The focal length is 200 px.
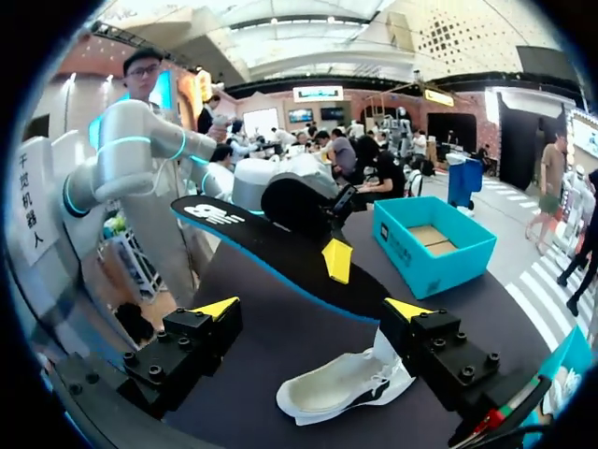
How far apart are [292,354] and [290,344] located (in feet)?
0.083

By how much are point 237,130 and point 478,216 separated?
410.1cm

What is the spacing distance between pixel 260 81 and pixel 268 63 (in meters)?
0.956

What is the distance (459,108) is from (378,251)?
6.968m

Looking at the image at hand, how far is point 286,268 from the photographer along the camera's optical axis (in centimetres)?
14.9

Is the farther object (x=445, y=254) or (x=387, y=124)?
(x=387, y=124)

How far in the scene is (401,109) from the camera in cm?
357.5

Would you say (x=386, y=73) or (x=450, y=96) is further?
(x=386, y=73)

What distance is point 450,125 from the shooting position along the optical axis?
15.146ft

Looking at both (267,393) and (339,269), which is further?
(267,393)

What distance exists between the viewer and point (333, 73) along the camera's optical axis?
17.000 ft

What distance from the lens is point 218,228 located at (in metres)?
0.150

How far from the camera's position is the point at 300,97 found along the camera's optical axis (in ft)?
18.523

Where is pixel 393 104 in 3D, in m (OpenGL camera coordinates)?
(2.919, 4.489, -5.550)

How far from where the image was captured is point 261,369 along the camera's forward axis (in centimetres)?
32.5

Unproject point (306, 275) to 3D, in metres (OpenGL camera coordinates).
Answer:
(-0.004, -0.036, -0.155)

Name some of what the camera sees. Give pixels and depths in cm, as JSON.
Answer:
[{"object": "shoe", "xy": [341, 383], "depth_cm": 23.9}, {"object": "insole", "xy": [272, 248], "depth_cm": 16.4}]

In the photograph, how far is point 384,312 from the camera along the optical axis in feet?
0.340
